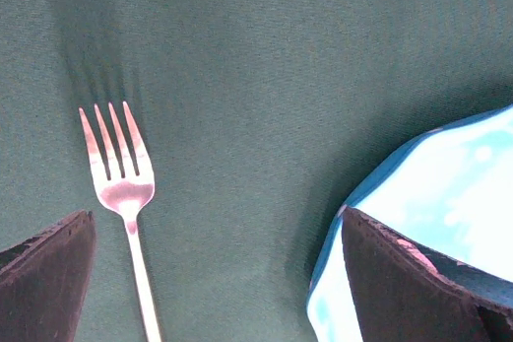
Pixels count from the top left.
<question>Which side of centre would the fork at (124, 189) appear on in a copy of this photo wrongly mirrored left-to-right once, left or right?
Options: left | right</question>
<answer>right</answer>
<question>Should the camera pan right to bring the fork at (124, 189) to the centre of the shot?
Options: yes | no</question>
<answer>no</answer>
<question>If this photo were flipped left-to-right, on which side would the plate at (503, 188) appear, left or right?
Options: left | right</question>
<answer>left</answer>
